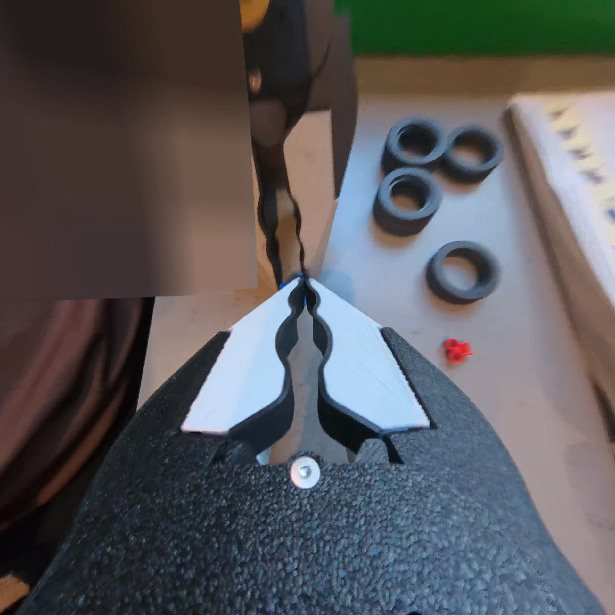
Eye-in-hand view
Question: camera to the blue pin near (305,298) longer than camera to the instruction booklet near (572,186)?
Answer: no

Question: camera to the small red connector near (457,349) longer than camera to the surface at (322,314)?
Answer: yes

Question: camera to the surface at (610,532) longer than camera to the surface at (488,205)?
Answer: no

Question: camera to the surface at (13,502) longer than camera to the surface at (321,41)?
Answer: yes

